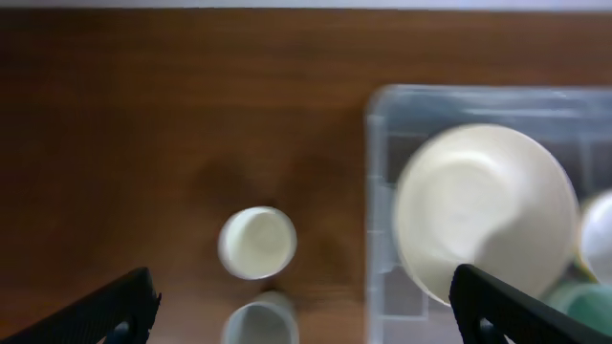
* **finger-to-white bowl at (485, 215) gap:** 36.7 cm
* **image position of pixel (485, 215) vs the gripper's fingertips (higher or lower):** higher
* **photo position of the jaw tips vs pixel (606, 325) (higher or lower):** higher
